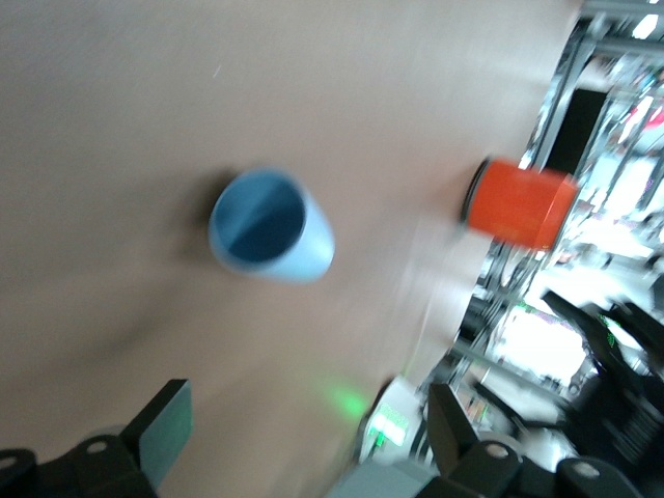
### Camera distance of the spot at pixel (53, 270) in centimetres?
22.8 centimeters

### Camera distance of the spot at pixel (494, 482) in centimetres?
9.2 centimeters

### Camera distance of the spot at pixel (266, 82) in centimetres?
30.3 centimeters

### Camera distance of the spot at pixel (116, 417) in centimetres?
30.8 centimeters

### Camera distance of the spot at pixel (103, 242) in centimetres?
24.6 centimeters

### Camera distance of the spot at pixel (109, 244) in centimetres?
24.9 centimeters

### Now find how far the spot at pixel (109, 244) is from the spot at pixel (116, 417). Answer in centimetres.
14.7 centimeters

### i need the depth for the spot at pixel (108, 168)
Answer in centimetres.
23.1 centimeters

